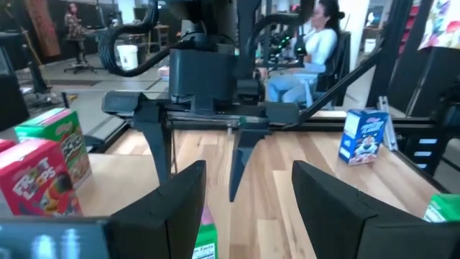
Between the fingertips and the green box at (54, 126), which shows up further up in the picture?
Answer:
The green box at (54, 126).
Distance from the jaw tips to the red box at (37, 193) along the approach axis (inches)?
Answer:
4.6 inches.
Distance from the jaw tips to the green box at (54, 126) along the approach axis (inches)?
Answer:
8.5 inches.
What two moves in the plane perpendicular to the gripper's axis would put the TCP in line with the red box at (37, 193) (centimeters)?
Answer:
Left: 22.3 centimeters, down: 9.5 centimeters.
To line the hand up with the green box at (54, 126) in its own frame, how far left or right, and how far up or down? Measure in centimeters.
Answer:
Left: 26.5 centimeters, down: 5.1 centimeters.
